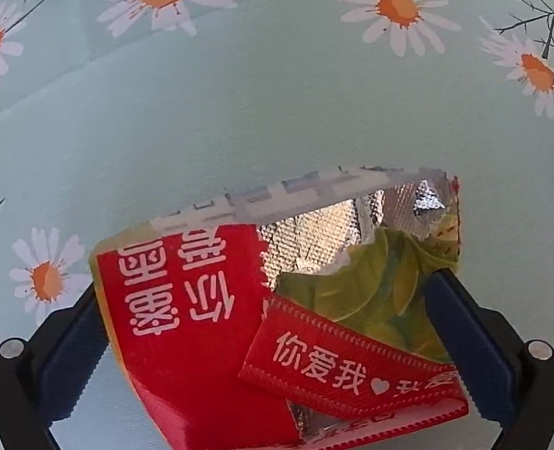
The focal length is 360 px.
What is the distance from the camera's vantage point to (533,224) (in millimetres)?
120

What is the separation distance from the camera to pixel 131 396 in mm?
113

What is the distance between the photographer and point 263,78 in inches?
4.88

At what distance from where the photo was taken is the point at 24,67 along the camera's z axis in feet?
0.408

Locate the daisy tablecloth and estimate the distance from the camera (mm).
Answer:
[275,84], 124 mm

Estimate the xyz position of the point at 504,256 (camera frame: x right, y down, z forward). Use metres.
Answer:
(0.086, 0.015, 0.118)

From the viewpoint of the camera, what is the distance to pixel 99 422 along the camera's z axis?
0.111m

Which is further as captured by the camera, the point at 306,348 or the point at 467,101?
the point at 467,101

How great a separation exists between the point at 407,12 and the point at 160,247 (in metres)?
0.134

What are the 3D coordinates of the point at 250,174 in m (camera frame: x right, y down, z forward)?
(-0.009, -0.017, 0.120)

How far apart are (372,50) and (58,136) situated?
0.129 metres

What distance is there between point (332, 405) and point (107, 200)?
9.9 cm

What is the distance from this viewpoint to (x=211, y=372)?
90 millimetres

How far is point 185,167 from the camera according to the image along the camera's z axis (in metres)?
0.121

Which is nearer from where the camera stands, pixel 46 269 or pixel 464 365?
pixel 464 365

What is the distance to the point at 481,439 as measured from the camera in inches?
4.38

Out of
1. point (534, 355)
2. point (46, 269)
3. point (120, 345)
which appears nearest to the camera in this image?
point (534, 355)

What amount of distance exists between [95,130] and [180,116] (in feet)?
0.114

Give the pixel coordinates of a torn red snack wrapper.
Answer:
[193, 319]
